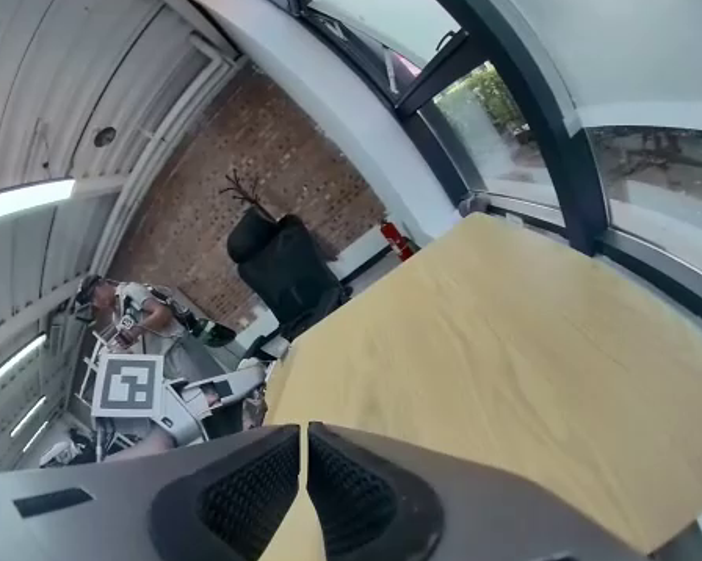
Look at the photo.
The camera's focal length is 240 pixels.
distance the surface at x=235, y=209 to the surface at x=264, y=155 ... 0.66 m
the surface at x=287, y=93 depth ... 2.04 m
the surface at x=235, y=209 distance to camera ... 2.41 m
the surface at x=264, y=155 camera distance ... 2.24 m
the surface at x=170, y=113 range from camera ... 1.58 m
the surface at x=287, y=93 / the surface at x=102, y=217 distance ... 2.77 m
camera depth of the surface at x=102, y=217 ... 2.05 m
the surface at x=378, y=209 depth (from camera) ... 2.56 m
